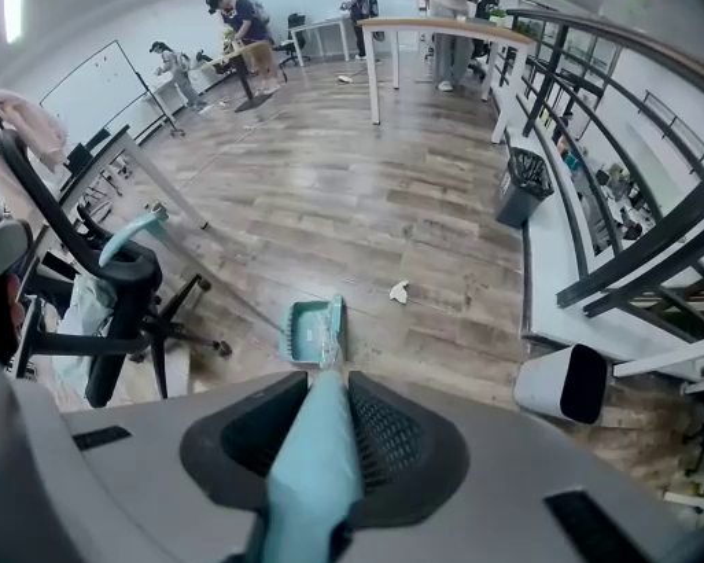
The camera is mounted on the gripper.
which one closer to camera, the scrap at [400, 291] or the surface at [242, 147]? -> The scrap at [400, 291].
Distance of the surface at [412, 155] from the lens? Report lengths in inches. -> 47 inches.
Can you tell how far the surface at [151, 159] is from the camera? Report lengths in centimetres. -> 196 centimetres.
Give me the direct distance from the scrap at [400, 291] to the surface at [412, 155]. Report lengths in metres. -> 0.92 metres.
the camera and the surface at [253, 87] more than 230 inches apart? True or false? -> False.
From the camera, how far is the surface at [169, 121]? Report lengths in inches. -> 80 inches.
